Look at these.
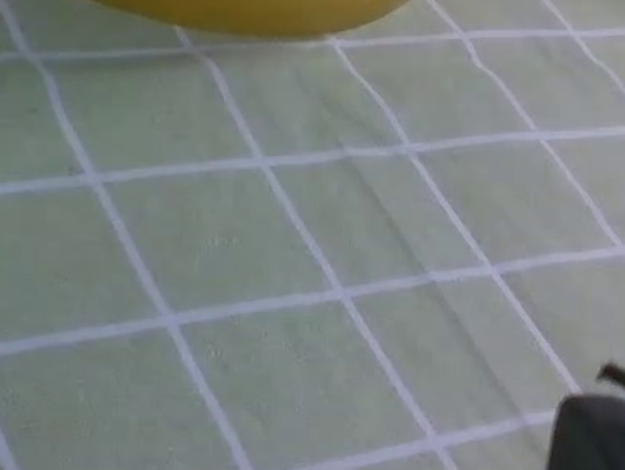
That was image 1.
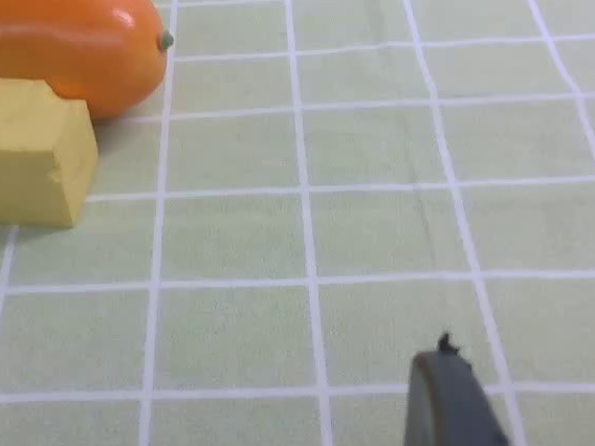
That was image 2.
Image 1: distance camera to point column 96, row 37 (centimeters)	35.2
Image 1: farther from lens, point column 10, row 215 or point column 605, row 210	point column 605, row 210
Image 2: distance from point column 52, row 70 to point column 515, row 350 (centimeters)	17.7
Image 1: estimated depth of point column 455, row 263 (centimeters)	36.0
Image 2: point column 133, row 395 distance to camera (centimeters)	28.0
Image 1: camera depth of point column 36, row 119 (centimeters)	32.3
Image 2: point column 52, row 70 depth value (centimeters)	32.5
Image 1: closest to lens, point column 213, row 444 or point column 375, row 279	point column 213, row 444
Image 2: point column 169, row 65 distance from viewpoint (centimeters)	39.0
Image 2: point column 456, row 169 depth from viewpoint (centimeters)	34.4
